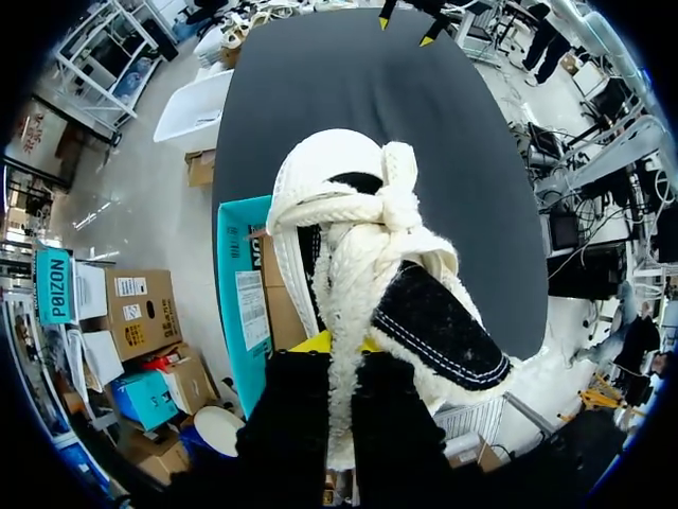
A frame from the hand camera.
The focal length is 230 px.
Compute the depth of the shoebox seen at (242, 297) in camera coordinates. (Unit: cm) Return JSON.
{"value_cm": 27.7}
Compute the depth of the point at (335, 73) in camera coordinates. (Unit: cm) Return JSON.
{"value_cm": 41.2}
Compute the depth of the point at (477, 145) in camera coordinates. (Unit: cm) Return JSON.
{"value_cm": 37.6}
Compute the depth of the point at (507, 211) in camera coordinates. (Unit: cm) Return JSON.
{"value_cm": 36.1}
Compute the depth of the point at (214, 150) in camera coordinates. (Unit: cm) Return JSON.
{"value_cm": 85.9}
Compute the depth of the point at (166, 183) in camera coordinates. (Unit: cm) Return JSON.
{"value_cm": 118.9}
